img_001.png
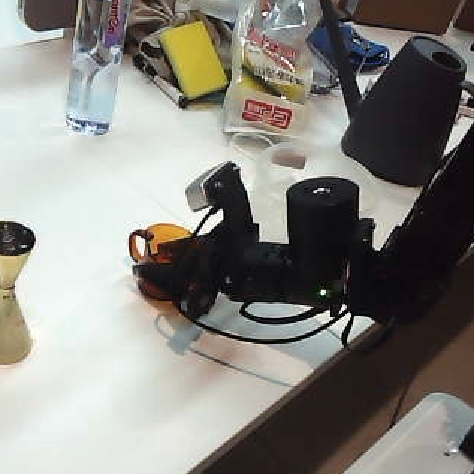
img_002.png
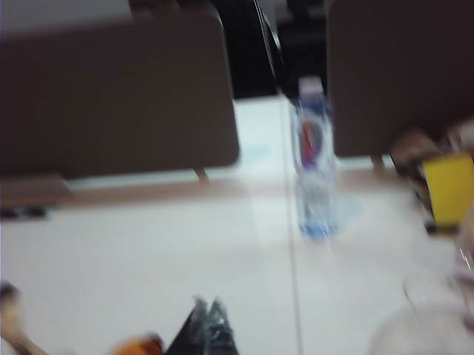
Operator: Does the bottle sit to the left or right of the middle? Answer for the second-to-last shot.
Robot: Left
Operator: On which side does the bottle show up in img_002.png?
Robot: Right
